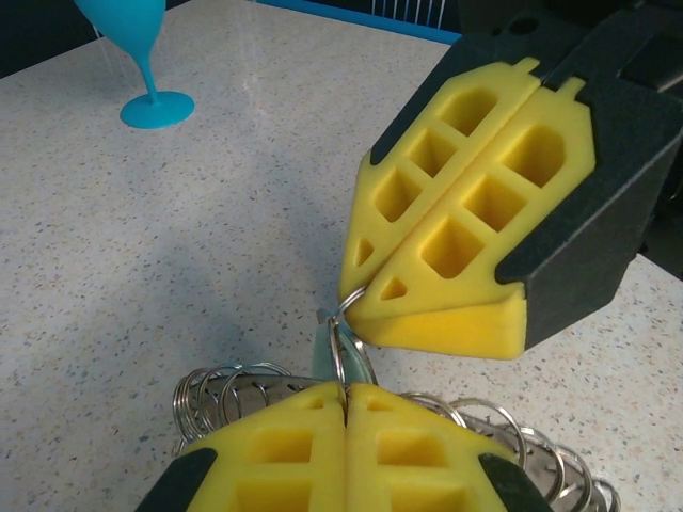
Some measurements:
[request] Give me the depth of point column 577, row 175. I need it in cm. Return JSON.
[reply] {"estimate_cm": 7.0}
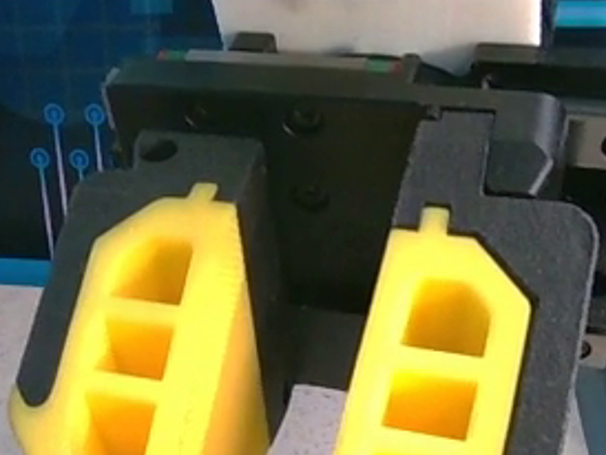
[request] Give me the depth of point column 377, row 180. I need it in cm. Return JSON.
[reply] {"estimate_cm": 13.8}
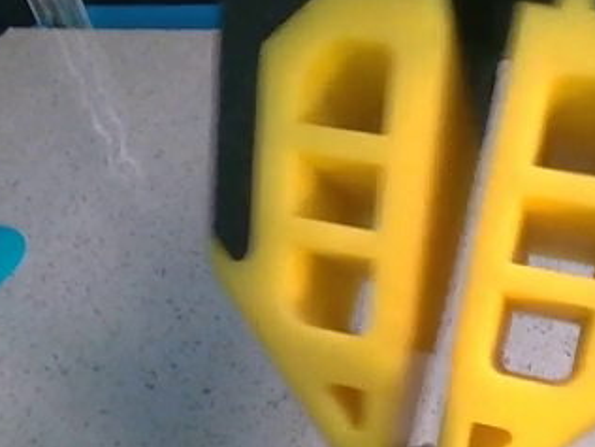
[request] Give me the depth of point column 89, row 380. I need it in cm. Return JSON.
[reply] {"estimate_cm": 39.7}
